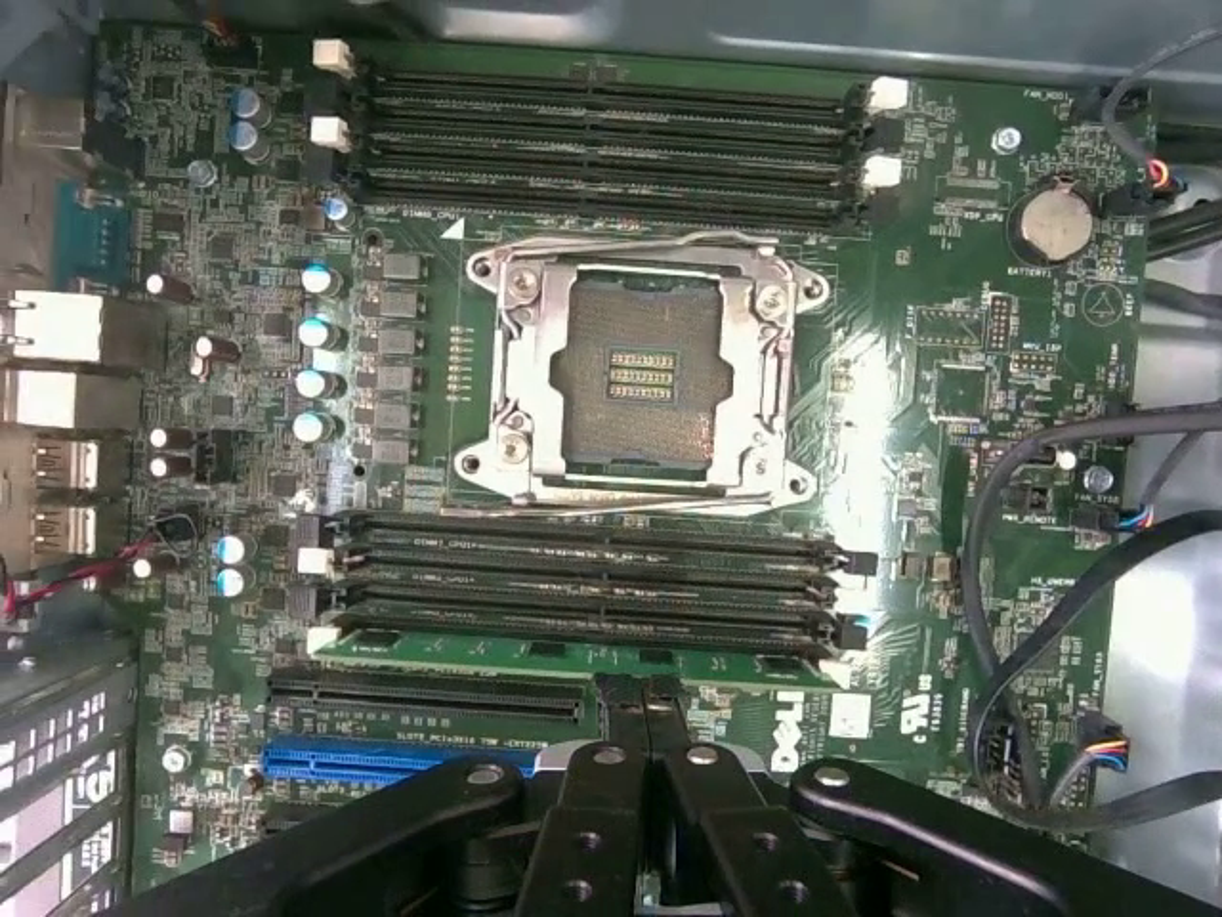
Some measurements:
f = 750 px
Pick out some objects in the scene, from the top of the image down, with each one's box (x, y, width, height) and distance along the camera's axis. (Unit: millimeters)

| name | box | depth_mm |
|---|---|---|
| green computer motherboard | [94, 23, 1052, 867] | 214 |
| black cable | [1102, 25, 120, 147] | 208 |
| cylindrical capacitor | [231, 88, 42, 40] | 206 |
| cylindrical capacitor | [229, 120, 42, 44] | 206 |
| cylindrical capacitor | [187, 159, 33, 30] | 213 |
| cylindrical capacitor | [323, 195, 32, 36] | 208 |
| silver CPU socket | [454, 233, 377, 283] | 213 |
| cylindrical capacitor | [302, 264, 42, 34] | 207 |
| cylindrical capacitor | [145, 273, 50, 31] | 203 |
| cylindrical capacitor | [298, 315, 48, 35] | 208 |
| cylindrical capacitor | [193, 334, 48, 29] | 203 |
| cylindrical capacitor | [294, 369, 52, 30] | 209 |
| black cable | [960, 403, 262, 403] | 174 |
| cylindrical capacitor | [292, 411, 46, 34] | 209 |
| cylindrical capacitor | [149, 428, 48, 23] | 204 |
| cylindrical capacitor | [149, 455, 46, 25] | 205 |
| black cable | [968, 510, 254, 323] | 223 |
| cylindrical capacitor | [214, 535, 42, 30] | 209 |
| black memory slot | [267, 667, 317, 55] | 212 |
| blue expansion slot | [262, 736, 273, 49] | 211 |

